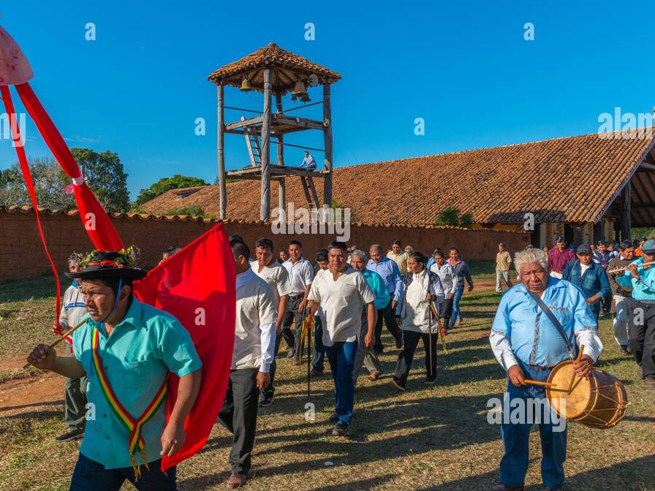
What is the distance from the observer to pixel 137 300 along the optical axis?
307 cm

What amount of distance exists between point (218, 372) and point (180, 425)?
1.82 feet

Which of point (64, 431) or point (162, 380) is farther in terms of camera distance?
point (64, 431)

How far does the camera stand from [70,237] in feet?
51.0

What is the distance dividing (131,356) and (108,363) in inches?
5.7

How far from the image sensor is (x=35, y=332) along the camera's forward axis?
1104 centimetres

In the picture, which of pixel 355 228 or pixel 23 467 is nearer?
pixel 23 467

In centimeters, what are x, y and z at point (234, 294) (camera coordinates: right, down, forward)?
(-62, 32, 373)

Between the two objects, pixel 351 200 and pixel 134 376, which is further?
pixel 351 200

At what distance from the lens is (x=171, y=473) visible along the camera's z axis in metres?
3.12

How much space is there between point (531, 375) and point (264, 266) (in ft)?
11.1

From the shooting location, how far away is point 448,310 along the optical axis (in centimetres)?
1233

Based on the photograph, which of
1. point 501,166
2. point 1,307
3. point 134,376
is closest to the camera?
point 134,376

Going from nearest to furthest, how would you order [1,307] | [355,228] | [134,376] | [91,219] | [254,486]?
[134,376] → [91,219] → [254,486] → [1,307] → [355,228]

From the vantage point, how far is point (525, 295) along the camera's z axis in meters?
4.51

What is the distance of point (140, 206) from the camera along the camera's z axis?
1916 inches

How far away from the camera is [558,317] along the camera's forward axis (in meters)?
4.45

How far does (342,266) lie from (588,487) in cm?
316

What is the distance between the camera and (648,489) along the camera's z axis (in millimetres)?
4720

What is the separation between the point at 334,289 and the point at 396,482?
221cm

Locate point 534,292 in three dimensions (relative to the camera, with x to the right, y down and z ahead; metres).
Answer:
(1.62, 0.37, 4.50)

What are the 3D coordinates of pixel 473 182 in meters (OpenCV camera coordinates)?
(8.22, -3.56, 32.49)

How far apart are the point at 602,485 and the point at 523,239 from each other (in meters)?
23.3
